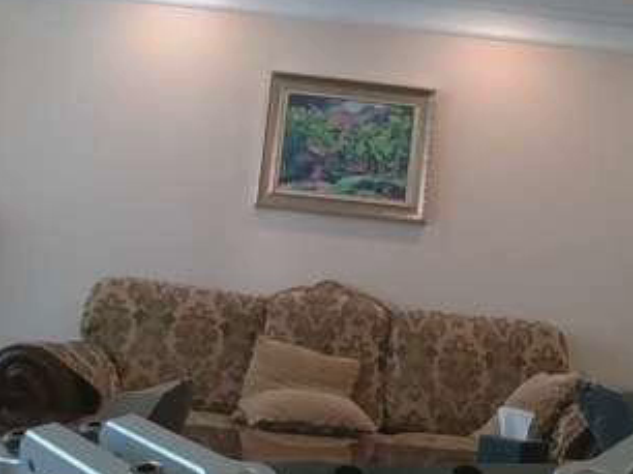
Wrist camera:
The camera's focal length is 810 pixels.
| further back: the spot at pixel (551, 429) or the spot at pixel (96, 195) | The spot at pixel (96, 195). |
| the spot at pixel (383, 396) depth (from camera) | 3.36 m. |
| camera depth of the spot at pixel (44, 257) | 3.75 m. |
